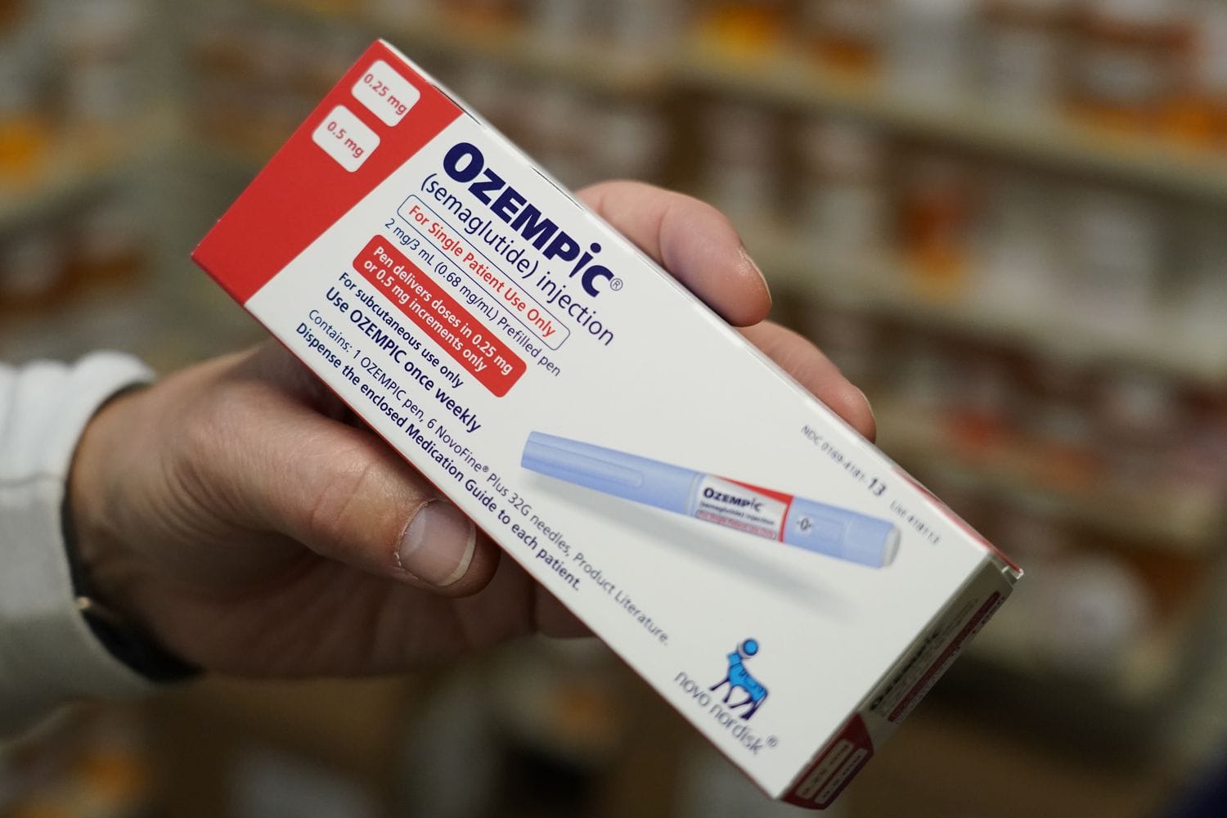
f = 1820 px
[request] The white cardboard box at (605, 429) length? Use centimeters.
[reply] about 17.0 centimeters
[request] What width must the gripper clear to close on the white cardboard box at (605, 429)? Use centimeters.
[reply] about 6.3 centimeters
